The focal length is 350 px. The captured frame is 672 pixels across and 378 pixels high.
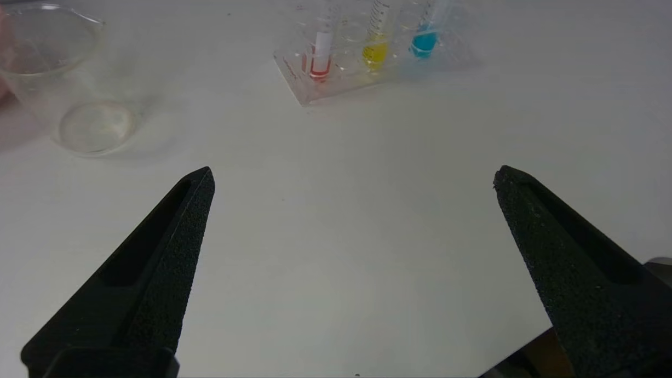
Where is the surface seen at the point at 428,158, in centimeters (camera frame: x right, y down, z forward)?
(10.4, -3.4, 40.1)

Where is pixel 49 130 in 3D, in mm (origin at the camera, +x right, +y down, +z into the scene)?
(-282, -57, 337)

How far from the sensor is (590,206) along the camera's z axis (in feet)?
1.342

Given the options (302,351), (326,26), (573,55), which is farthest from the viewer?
(573,55)

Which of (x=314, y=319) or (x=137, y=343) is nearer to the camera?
(x=137, y=343)

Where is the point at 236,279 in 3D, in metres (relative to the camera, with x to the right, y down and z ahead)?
(-0.085, 0.078, 0.300)

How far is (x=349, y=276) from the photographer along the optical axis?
0.318 meters

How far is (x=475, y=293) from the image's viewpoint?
1.086ft

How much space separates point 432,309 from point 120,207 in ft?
0.968

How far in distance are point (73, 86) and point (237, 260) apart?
229 millimetres

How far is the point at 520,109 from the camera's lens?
1.538 ft

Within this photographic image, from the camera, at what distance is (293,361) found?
27.6 centimetres

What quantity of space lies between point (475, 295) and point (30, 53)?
441 mm

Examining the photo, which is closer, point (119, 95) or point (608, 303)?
point (608, 303)

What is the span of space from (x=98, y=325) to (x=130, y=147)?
1.083ft

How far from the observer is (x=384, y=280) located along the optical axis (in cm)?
32.2

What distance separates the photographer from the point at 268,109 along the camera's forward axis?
0.395 m

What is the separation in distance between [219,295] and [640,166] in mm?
525

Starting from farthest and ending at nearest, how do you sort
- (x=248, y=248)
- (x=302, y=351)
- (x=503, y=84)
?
(x=503, y=84), (x=248, y=248), (x=302, y=351)

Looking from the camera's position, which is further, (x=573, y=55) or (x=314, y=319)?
(x=573, y=55)

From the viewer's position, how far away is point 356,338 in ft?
0.962

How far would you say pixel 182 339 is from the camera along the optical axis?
10.65 inches

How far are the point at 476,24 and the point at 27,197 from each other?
604 millimetres
